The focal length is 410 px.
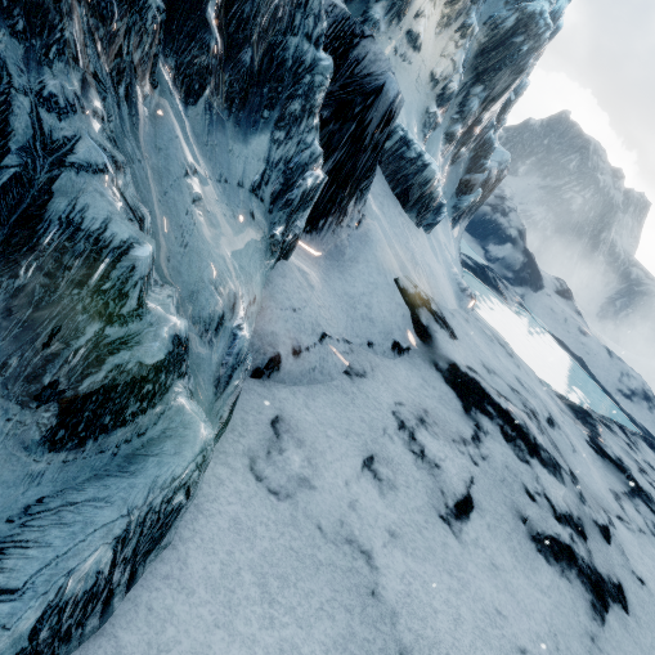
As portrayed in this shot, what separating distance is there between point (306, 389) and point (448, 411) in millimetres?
3224

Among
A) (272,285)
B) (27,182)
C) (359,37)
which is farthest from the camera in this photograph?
(359,37)

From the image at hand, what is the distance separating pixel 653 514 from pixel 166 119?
1499cm

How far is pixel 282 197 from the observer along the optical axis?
463cm

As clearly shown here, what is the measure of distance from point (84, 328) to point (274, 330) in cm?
278

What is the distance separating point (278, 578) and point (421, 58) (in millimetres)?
14725

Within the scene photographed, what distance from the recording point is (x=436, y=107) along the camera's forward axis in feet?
45.0

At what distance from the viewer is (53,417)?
2123mm

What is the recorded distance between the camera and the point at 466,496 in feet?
18.6

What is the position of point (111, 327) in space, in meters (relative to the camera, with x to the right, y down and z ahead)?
(-1.11, -0.01, 2.20)

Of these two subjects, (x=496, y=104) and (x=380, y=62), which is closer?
(x=380, y=62)

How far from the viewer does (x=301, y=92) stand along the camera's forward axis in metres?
4.37

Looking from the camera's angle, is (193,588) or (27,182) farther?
(193,588)

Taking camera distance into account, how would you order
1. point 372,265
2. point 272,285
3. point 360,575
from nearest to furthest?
1. point 360,575
2. point 272,285
3. point 372,265

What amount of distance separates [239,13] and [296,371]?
3.69m

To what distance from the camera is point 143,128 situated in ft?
9.53

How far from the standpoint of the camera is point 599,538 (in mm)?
7834

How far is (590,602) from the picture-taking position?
6.18m

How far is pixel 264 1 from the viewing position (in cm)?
368

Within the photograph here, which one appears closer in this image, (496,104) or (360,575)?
(360,575)

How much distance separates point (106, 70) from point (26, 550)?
251 cm

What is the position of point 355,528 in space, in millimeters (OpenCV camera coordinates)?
(283, 1902, 4085)

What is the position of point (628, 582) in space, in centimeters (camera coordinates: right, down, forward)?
(553, 463, 762)
